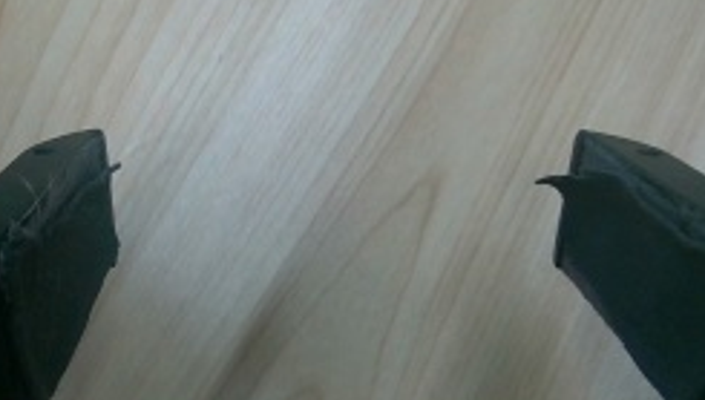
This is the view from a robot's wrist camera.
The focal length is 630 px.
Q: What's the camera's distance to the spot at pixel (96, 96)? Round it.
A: 15 cm
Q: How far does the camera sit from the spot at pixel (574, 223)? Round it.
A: 10 cm
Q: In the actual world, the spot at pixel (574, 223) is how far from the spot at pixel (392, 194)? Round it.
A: 4 cm
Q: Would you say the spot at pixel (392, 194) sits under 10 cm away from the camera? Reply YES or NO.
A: NO
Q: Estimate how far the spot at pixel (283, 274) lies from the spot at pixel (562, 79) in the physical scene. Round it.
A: 7 cm
